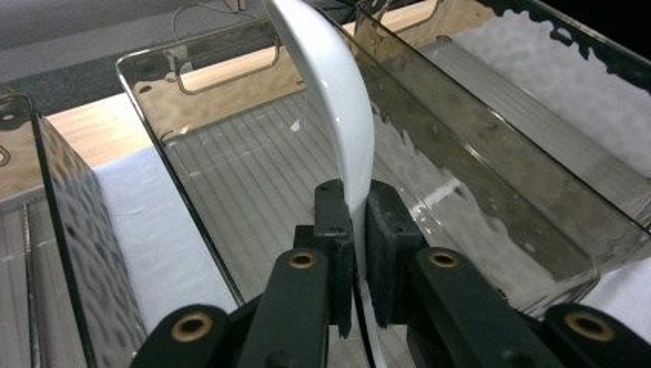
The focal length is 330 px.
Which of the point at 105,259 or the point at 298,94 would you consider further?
the point at 298,94

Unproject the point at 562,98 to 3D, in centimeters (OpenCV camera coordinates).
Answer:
(22.7, -8.2, 31.6)

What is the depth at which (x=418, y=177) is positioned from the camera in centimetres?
24.7

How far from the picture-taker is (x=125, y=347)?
155 millimetres

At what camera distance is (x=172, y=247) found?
226 millimetres

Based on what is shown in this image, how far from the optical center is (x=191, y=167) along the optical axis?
258 millimetres

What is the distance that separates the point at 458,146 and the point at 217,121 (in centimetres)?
19.6

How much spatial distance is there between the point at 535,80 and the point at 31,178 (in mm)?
438

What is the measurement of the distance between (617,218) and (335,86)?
0.602 ft

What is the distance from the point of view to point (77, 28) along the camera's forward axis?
1.406m

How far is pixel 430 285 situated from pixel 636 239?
18.7cm

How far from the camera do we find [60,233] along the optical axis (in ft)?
0.485

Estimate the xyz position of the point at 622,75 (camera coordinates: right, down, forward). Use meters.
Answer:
(0.242, -0.089, 0.270)

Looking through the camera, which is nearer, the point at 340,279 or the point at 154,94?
the point at 340,279

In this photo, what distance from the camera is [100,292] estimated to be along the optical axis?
0.157 metres

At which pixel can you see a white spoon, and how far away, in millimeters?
[338,98], 92 millimeters

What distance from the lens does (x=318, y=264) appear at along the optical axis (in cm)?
7.0

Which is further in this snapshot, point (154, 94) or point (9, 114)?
point (154, 94)
